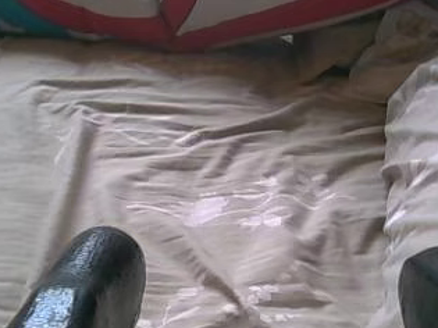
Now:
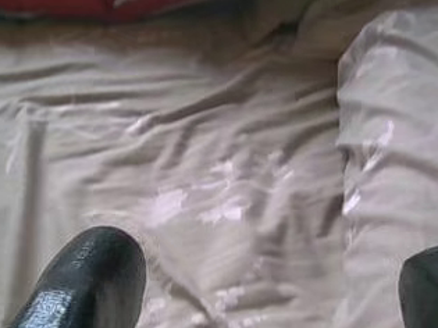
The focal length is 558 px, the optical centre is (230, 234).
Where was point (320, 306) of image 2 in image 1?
[354, 316]
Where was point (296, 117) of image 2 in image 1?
[342, 146]
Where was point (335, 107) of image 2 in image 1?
[382, 141]
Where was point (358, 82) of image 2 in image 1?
[407, 116]
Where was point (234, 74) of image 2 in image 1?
[284, 104]
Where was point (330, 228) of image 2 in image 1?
[369, 247]
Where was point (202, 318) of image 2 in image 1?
[233, 308]
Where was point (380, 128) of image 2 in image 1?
[429, 151]
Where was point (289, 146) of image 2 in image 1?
[333, 171]
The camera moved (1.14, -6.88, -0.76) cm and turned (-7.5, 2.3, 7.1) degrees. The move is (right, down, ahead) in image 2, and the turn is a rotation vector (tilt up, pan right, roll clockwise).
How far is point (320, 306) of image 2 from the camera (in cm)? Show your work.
Same point in image 1: (354, 316)
Lens distortion: small
With the camera's turn undone = (354, 316) rotated by (7.5, -2.3, -7.1) degrees = (334, 228)
Parallax in y = 228 - 306 = -78 px
Pixels from centre = 228 - 234 = -6 px
Depth = (focal length * move down - pixels from centre * move ahead) / parallax = (558 * (-6.88) - (-6) * (-0.76)) / (-78) = (-3839.04 - 4.56) / (-78) = -3843.6 / (-78) = 49.3 cm
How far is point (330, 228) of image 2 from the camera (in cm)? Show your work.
Same point in image 1: (369, 247)
Lens distortion: small
With the camera's turn undone = (369, 247) rotated by (7.5, -2.3, -7.1) degrees = (342, 158)
Parallax in y = 158 - 228 = -70 px
Pixels from centre = 158 - 234 = -76 px
Depth = (focal length * move down - pixels from centre * move ahead) / parallax = (558 * (-6.88) - (-76) * (-0.76)) / (-70) = (-3839.04 - 57.76) / (-70) = -3896.8 / (-70) = 55.7 cm
